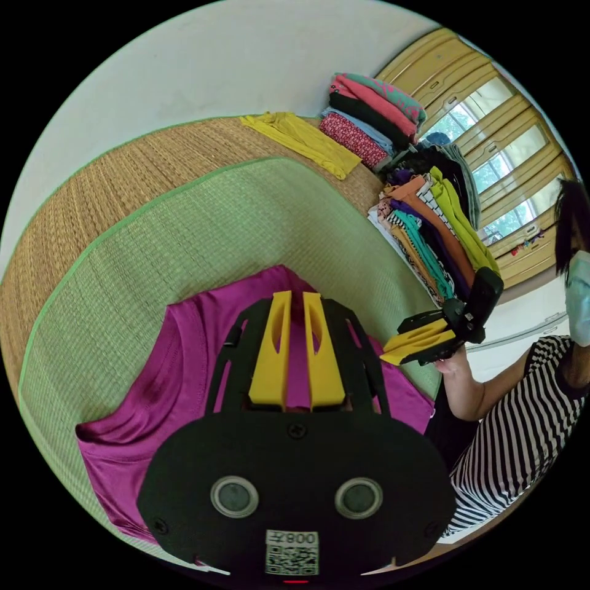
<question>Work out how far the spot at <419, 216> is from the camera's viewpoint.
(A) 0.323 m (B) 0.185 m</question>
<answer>(A) 0.323 m</answer>
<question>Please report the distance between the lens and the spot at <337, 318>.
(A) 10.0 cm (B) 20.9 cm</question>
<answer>(A) 10.0 cm</answer>
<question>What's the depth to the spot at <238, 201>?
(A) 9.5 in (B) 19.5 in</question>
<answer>(A) 9.5 in</answer>
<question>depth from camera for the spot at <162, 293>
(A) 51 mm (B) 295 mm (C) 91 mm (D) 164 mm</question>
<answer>(D) 164 mm</answer>
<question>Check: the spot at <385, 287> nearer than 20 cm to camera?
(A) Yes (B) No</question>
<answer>(B) No</answer>
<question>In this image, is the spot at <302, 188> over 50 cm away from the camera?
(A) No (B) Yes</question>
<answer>(A) No</answer>
